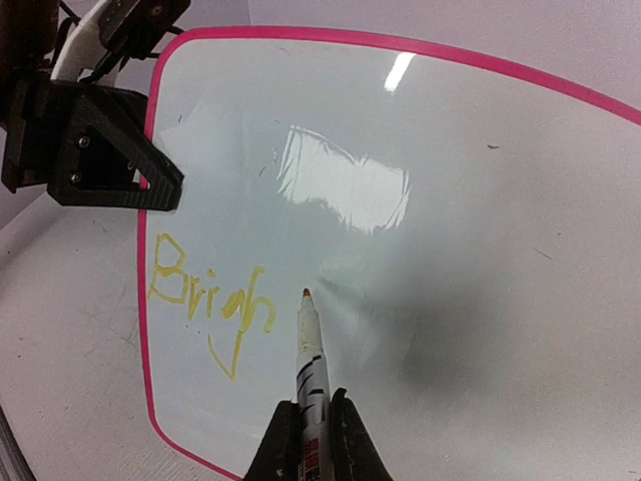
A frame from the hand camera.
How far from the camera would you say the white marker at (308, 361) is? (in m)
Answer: 0.104m
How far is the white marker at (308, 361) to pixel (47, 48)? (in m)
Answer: 0.258m
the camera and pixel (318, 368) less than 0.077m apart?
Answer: no
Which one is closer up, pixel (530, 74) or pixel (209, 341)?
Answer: pixel (530, 74)
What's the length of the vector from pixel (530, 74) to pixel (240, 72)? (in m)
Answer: 0.120m
